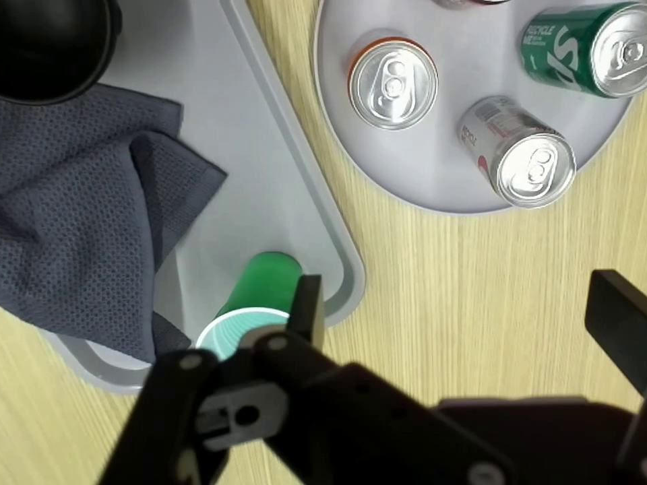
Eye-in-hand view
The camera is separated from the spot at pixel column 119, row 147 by 39.6 centimeters.
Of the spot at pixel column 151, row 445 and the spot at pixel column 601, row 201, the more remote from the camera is the spot at pixel column 601, row 201.
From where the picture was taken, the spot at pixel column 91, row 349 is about 51.0 centimeters away.
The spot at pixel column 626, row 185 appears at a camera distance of 43.4 centimeters.
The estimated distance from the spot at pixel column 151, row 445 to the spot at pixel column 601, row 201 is 46.5 centimeters.
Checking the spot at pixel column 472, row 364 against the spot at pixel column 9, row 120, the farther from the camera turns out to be the spot at pixel column 472, row 364.
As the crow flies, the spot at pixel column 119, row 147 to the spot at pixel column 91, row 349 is 22.5 centimeters.
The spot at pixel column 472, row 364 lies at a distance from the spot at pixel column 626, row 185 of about 23.8 centimeters.
